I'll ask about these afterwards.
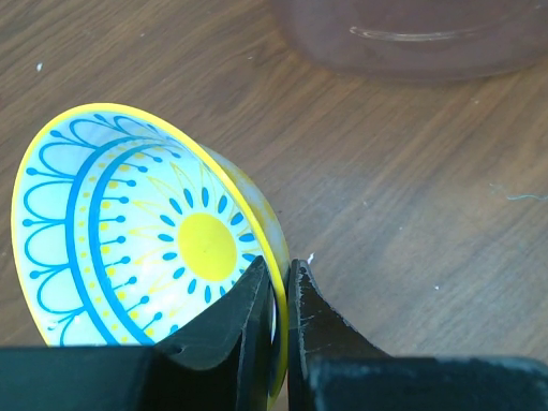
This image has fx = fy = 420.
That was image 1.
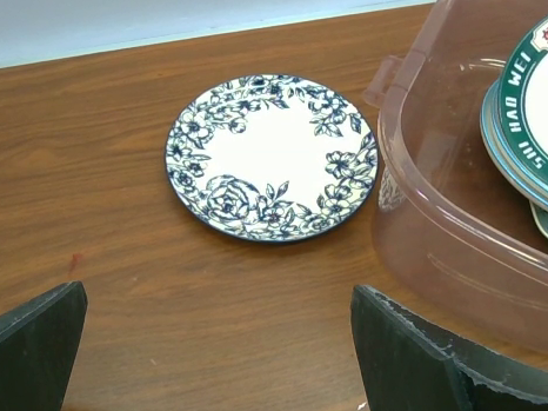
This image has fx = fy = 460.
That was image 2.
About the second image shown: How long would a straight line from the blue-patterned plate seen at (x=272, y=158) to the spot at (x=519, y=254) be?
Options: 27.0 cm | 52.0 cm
27.0 cm

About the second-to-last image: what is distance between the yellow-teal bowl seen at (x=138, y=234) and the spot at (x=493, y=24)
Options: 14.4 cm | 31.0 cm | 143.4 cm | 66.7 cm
31.0 cm

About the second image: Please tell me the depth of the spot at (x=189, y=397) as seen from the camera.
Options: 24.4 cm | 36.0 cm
36.0 cm

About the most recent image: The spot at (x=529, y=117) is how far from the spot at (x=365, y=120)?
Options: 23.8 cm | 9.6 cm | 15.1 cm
15.1 cm

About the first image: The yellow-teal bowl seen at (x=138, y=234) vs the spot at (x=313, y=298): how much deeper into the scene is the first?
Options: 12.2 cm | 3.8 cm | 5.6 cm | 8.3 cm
8.3 cm

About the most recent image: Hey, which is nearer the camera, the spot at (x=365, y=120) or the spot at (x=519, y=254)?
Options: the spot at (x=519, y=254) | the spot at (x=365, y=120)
the spot at (x=519, y=254)

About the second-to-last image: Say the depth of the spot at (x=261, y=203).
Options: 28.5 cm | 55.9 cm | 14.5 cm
14.5 cm

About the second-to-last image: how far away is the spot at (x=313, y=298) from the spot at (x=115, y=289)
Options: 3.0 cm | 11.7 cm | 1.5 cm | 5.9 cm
11.7 cm

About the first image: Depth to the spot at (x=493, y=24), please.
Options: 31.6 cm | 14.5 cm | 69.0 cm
31.6 cm

